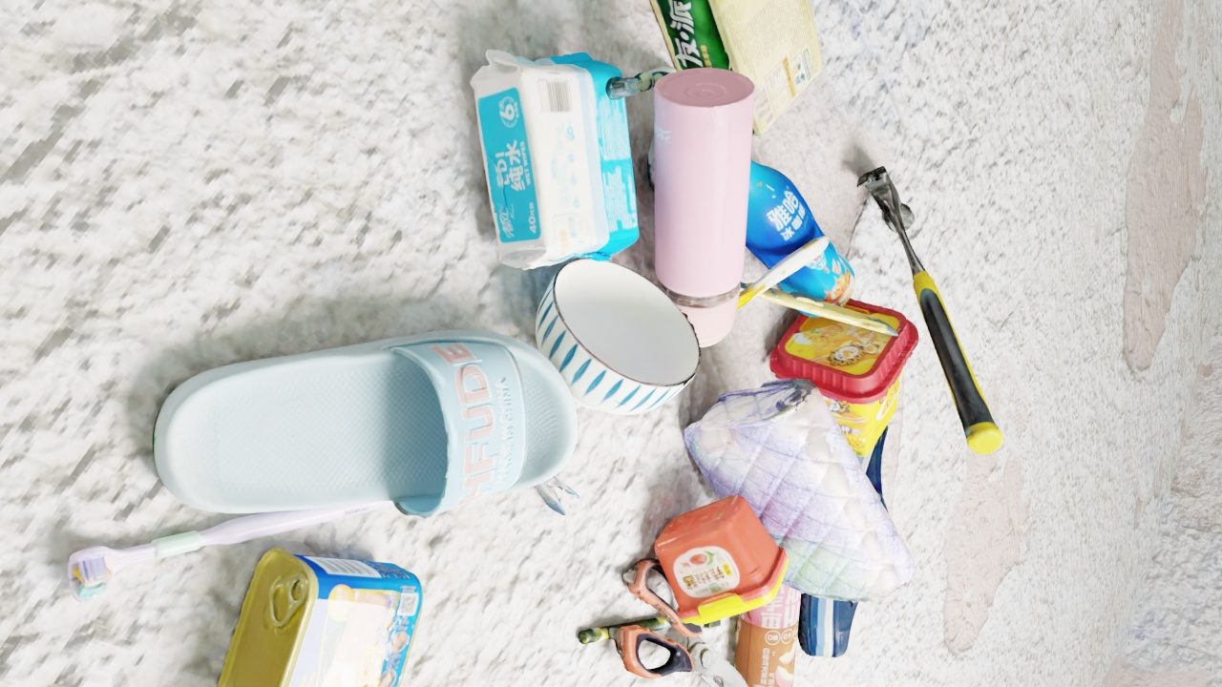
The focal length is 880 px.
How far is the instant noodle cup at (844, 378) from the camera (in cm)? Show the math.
Opposite edges: (797, 317), (894, 413)
Physical size parallel to the image plane ≈ 13.2 cm
Size in pixels = sqrt((894 - 797)^2 + (413 - 317)^2) = 136 px
Distance = focal length * physical size / size in pixels = 880 * 13.2 / 136 = 85.4 cm
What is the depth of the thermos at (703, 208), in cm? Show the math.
Opposite edges: (703, 68), (703, 347)
Physical size parallel to the image plane ≈ 20.1 cm
Size in pixels = 347 - 68 = 279 px
Distance = focal length * physical size / size in pixels = 880 * 20.1 / 279 = 63.4 cm
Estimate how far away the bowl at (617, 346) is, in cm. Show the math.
Opposite edges: (535, 336), (697, 337)
Physical size parallel to the image plane ≈ 11.2 cm
Size in pixels = sqrt((697 - 535)^2 + (337 - 336)^2) = 162 px
Distance = focal length * physical size / size in pixels = 880 * 11.2 / 162 = 60.8 cm
